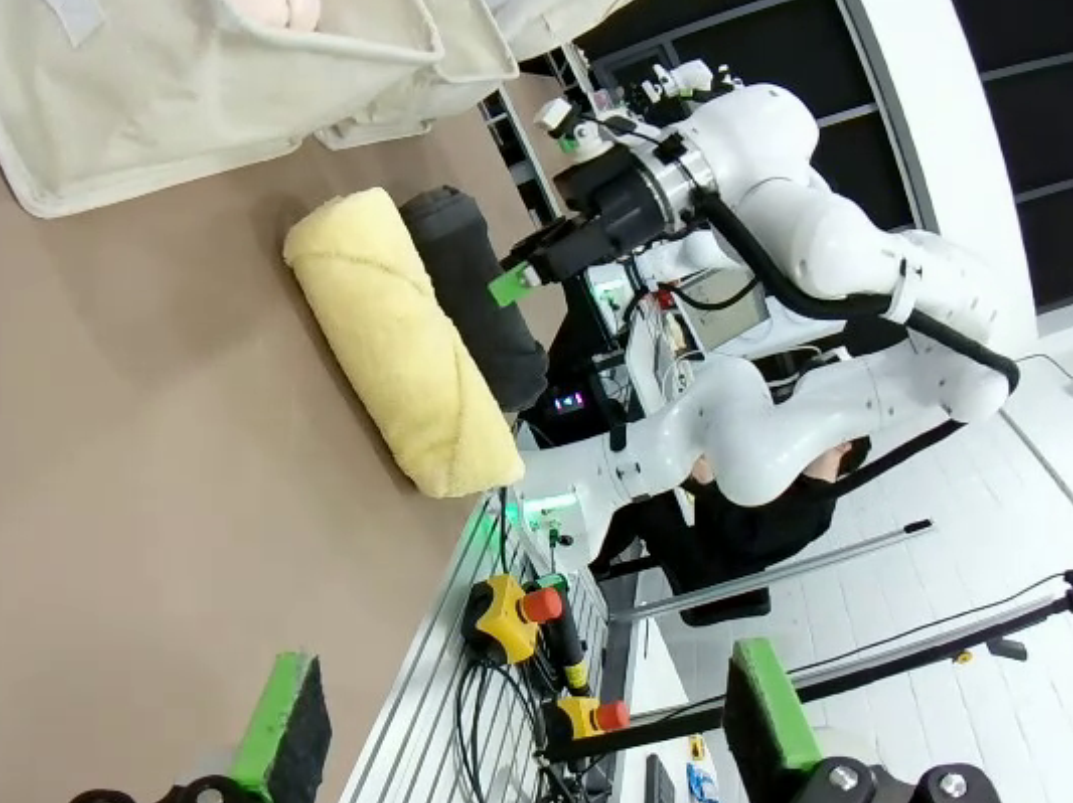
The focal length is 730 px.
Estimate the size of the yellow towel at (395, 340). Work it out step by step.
Real span ≈ 21.0 cm
Opposite edges: (326, 206), (474, 492)
Span in the image = sqrt((474 - 326)^2 + (492 - 206)^2) = 322 px
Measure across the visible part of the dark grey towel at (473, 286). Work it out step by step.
Real span ≈ 20.4 cm
Opposite edges: (430, 192), (527, 404)
Span in the image = sqrt((527 - 430)^2 + (404 - 192)^2) = 233 px
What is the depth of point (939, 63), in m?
3.246
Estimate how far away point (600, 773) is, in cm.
95.1
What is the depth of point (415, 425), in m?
0.473
